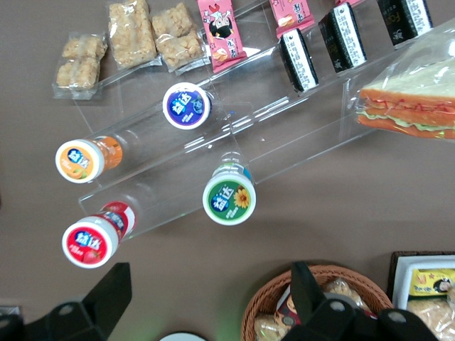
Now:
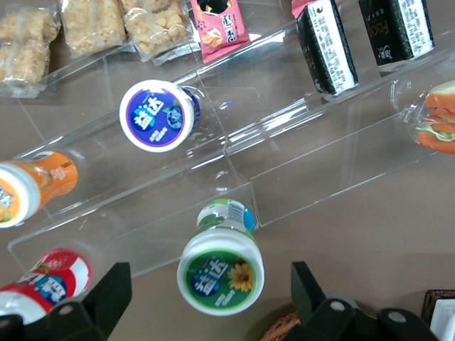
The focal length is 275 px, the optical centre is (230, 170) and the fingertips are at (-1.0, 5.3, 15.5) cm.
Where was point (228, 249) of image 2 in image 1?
[233, 180]
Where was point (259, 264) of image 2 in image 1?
[253, 193]
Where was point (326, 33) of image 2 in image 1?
[296, 51]
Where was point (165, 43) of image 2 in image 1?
[186, 59]
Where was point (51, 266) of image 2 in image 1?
[112, 208]
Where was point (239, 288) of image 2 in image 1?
[241, 205]
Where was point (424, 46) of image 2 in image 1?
[360, 59]
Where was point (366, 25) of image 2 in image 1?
[326, 46]
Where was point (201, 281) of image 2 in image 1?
[217, 201]
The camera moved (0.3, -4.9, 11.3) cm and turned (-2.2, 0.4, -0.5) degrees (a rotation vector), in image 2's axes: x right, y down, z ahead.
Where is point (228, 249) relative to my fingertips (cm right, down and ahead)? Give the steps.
Same point in image 1: (233, 180)
Lens distortion: small
Corrected for the turn = (233, 180) rotated by (2.2, -0.4, 0.5) degrees = (231, 169)
Disparity in y = 169 - 249 = -80 px
Pixels from centre = 169 - 170 = -1 px
Depth = (focal length * move down - pixels from centre * move ahead) / disparity = (275 * (-4.9) - (-1) * 11.3) / (-80) = (-1347.5 - (-11.3)) / (-80) = -1336.2 / (-80) = 16.7 cm
Right of the camera = (x - centre x) * depth / focal length = (228 - 230) * 16.7 / 275 = -0.1 cm
Down from the camera = (y - centre y) * depth / focal length = (249 - 170) * 16.7 / 275 = 4.8 cm
From the fingertips = (right, down, depth) - fingertips = (-0.1, 4.8, 16.7) - (-1.0, 5.3, 15.5) = (0.9, -0.5, 1.2) cm
Would closing now pinch that exact spot? maybe
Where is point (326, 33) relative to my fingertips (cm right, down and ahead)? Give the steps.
Same point in image 1: (296, 51)
Lens distortion: small
Corrected for the turn = (296, 51) rotated by (2.2, -0.4, 0.5) degrees = (296, 39)
Disparity in x = 296 - 326 = -30 px
Pixels from centre = 296 - 230 = 66 px
Depth = (focal length * move right - pixels from centre * move ahead) / disparity = (275 * 0.3 - 66 * 11.3) / (-30) = (82.5 - 745.8) / (-30) = -663.3 / (-30) = 22.1 cm
Right of the camera: about 7.8 cm
Down from the camera: about -11.2 cm
From the fingertips = (right, down, depth) - fingertips = (7.8, -11.2, 22.1) - (-1.0, 5.3, 15.5) = (8.8, -16.5, 6.6) cm
Would closing now pinch that exact spot? no
